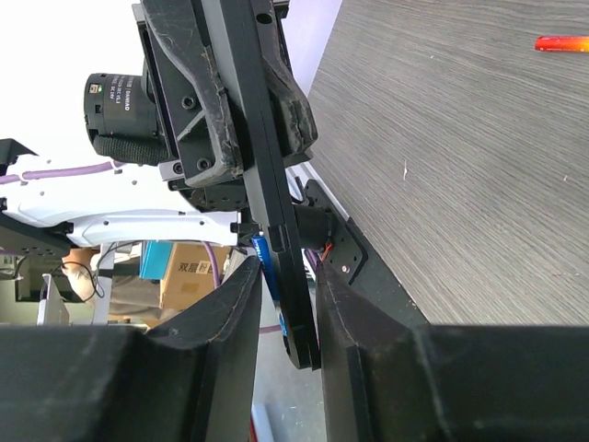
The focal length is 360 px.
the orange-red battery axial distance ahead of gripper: 19.6 cm
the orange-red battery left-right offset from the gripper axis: 19.6 cm to the right
